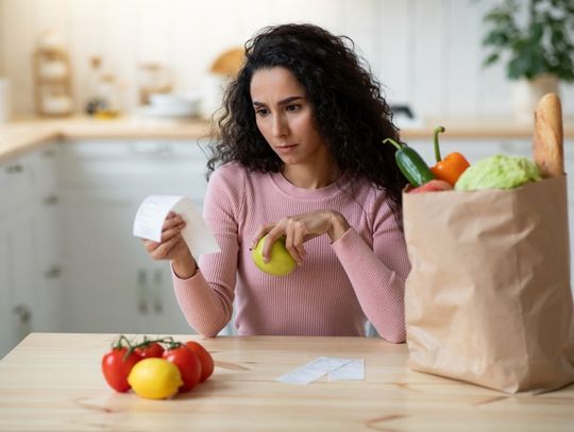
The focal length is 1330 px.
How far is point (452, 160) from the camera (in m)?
2.00
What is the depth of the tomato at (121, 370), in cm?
194.3
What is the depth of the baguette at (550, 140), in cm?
194.1
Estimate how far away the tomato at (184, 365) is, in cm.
194.2
